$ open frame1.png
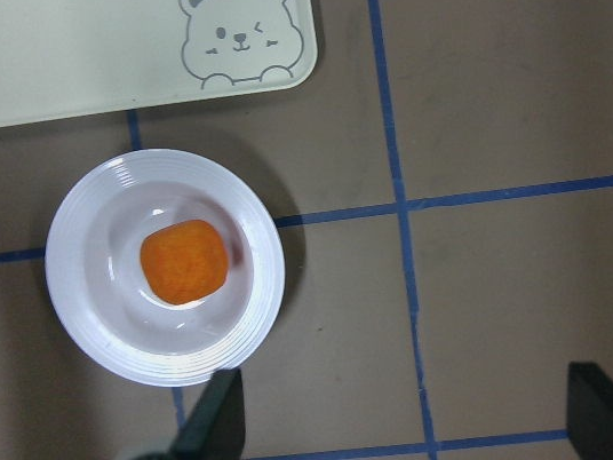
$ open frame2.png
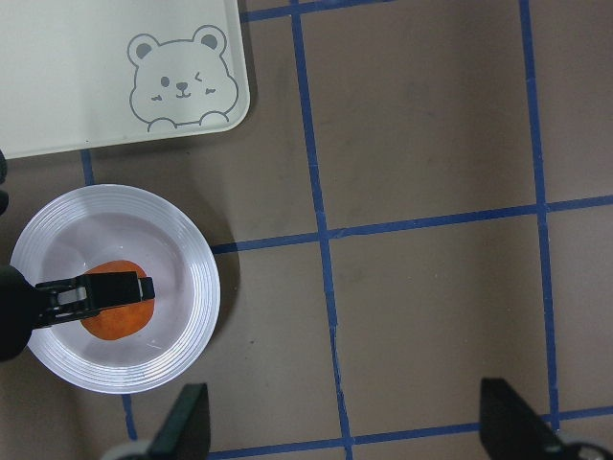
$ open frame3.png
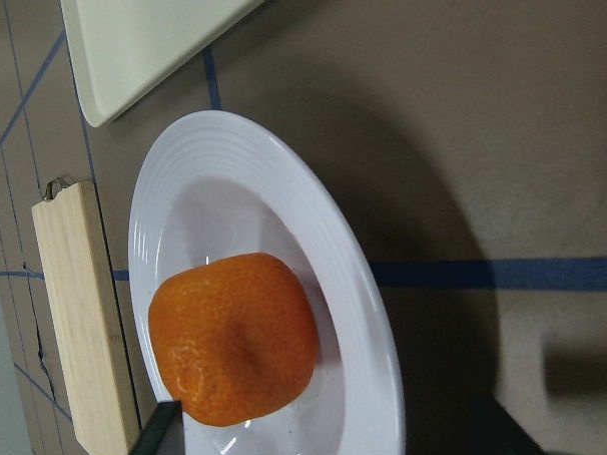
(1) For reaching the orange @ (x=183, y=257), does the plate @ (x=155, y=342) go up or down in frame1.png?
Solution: Up
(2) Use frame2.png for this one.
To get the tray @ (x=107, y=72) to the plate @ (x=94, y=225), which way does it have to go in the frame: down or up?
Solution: Down
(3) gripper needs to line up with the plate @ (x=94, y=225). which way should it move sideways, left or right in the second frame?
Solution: Left
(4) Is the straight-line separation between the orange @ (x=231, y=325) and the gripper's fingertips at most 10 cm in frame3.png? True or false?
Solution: True
